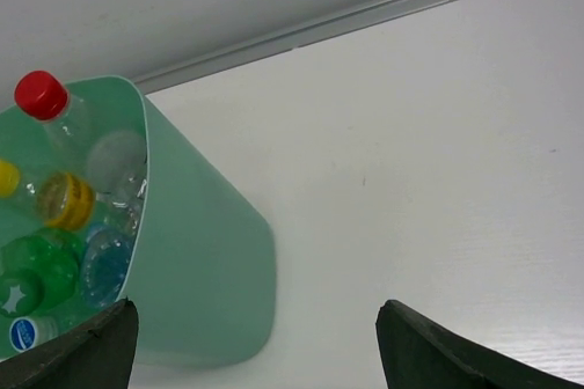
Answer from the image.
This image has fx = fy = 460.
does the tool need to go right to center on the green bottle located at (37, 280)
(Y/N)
N

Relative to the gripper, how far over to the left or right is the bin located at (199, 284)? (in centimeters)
4.6 centimeters to the left

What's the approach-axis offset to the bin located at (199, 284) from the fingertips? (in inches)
4.8 inches

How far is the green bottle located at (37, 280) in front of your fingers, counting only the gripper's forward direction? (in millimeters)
108 millimeters

